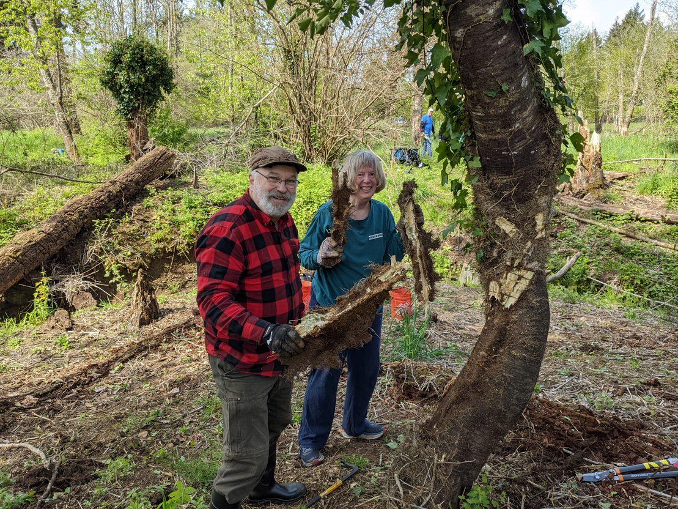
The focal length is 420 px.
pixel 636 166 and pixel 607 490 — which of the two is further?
pixel 636 166

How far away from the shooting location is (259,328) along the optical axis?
2008 mm

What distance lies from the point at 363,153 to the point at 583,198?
33.6ft

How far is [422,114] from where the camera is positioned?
20.6 metres

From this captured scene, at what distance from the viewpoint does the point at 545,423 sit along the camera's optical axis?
2.95m

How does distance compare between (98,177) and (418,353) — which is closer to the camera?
(418,353)

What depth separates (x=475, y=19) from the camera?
1.75 metres

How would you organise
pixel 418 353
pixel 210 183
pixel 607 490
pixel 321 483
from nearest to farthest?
1. pixel 607 490
2. pixel 321 483
3. pixel 418 353
4. pixel 210 183

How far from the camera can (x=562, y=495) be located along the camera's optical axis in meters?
2.37

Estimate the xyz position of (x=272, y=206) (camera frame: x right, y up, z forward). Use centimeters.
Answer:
(-36, 26, 226)

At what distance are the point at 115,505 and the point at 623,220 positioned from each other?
10.7m

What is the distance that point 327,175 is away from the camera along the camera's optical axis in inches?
414

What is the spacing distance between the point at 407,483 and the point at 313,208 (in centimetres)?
765

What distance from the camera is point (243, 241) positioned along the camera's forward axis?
85.0 inches

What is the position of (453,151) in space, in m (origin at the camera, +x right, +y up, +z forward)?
(0.62, 0.56, 2.26)

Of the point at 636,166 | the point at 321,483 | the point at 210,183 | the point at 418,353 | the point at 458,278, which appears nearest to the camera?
the point at 321,483

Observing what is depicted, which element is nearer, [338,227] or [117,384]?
[338,227]

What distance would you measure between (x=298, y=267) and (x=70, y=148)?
14.1 meters

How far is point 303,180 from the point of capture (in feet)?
33.3

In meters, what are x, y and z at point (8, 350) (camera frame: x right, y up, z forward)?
(-4.44, -1.29, 5.59)

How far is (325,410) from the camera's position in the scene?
2953 millimetres

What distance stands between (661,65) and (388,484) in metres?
21.1

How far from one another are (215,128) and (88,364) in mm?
17737
